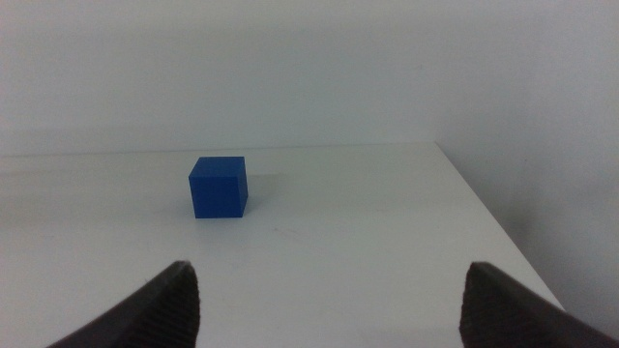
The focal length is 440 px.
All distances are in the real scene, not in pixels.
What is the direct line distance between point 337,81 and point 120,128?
It comes to 0.324m.
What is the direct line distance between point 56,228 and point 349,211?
It comes to 0.315m.
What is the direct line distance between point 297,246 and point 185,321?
It comes to 0.318m.
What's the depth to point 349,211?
0.479m or so.
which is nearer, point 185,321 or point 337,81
Point 185,321 is in front.
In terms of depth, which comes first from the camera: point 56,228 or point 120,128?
point 56,228
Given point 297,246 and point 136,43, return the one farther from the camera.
My answer is point 136,43.
